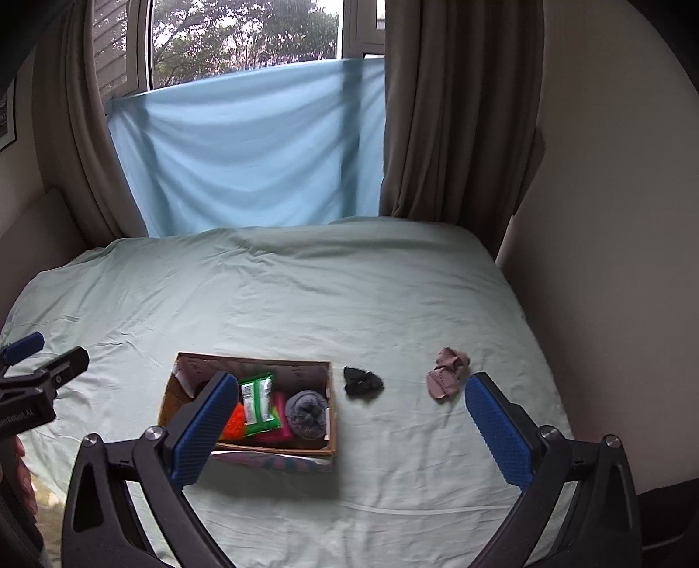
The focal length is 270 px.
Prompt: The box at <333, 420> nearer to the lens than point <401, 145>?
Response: yes

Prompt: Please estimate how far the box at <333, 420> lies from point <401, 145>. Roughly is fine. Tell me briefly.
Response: Estimated: 78 centimetres.

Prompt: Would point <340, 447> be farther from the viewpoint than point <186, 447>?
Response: yes

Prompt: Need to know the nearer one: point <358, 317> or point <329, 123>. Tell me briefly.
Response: Point <358, 317>.

